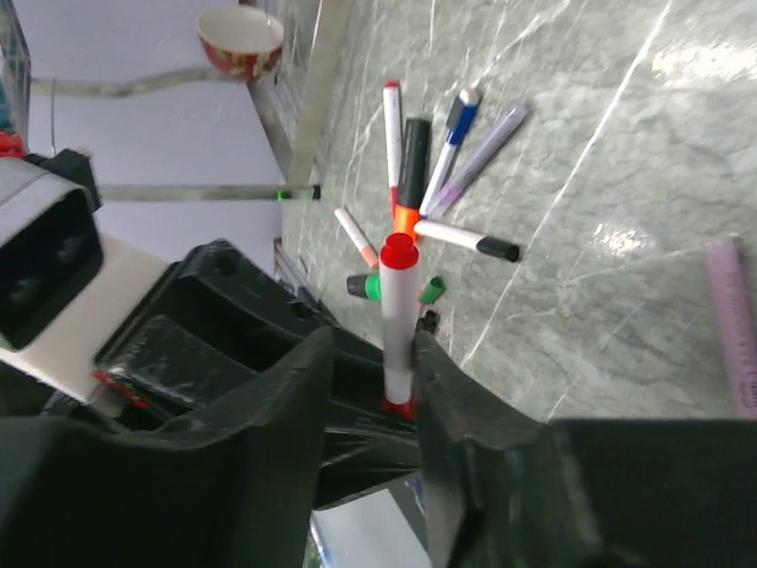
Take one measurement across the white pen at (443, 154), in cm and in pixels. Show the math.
True size ≈ 10.2 cm
Opposite edges: (420, 207), (473, 88)
Apparent size = √((473 − 420)² + (207 − 88)²) = 130 px
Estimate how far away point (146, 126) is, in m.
0.752
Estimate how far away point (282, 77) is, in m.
0.708
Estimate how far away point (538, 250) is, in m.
0.281
